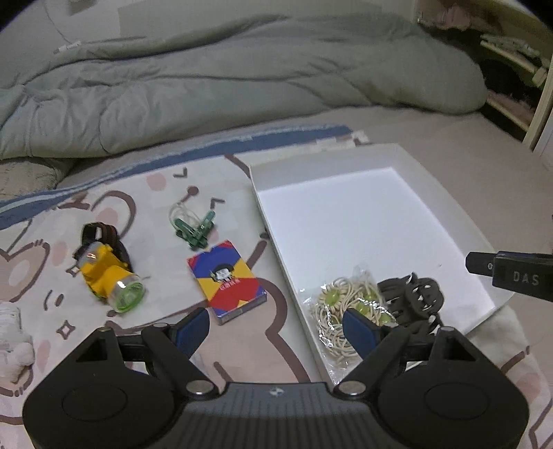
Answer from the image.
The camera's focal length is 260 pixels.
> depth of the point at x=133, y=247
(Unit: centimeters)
about 31.9 centimeters
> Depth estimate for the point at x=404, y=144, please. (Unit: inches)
about 20.2 inches
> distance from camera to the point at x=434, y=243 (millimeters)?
about 322 millimeters
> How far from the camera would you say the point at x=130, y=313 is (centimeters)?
about 26.5 centimeters
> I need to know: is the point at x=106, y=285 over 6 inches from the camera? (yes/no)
yes
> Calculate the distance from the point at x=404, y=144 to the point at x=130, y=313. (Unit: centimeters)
about 62.2 centimeters
